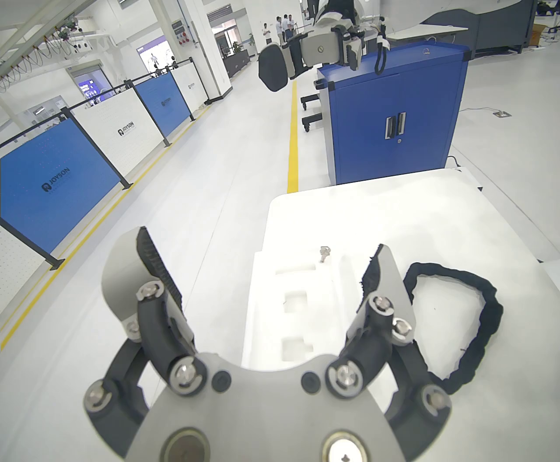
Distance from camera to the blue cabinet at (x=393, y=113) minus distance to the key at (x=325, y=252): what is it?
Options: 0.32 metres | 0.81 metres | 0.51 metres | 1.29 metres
0.51 metres
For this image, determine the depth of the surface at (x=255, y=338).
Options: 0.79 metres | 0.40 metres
0.40 metres
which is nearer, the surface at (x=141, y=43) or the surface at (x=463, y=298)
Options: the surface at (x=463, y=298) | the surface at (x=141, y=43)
the surface at (x=463, y=298)
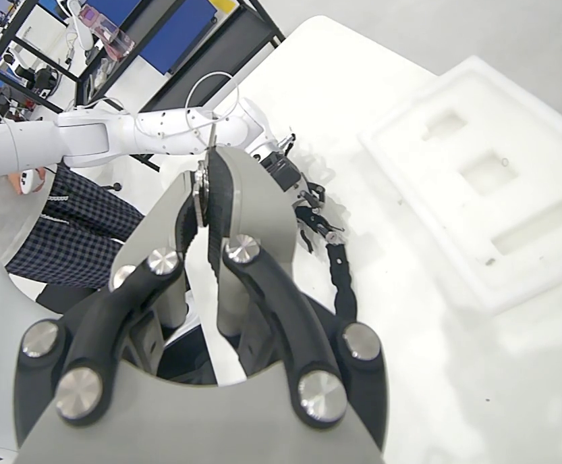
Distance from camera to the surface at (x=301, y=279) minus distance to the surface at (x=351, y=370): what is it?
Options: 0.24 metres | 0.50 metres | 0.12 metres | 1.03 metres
0.50 metres
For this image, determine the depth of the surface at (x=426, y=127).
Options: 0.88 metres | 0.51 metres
0.51 metres
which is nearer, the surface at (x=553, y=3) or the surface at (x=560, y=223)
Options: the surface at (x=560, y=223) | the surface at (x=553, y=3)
the surface at (x=560, y=223)
